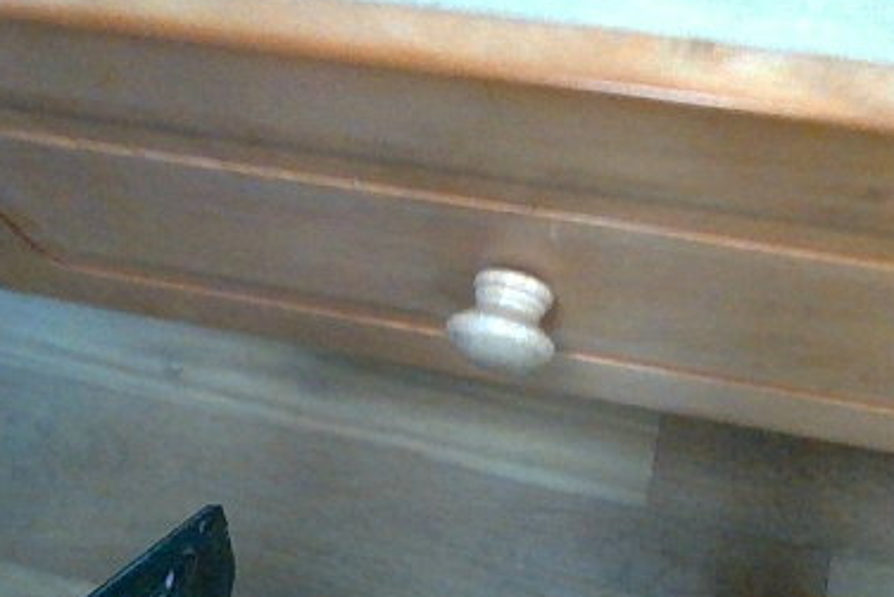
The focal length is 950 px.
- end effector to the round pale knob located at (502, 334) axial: 4.2 in
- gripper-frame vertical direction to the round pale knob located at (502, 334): down
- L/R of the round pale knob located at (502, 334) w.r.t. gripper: left
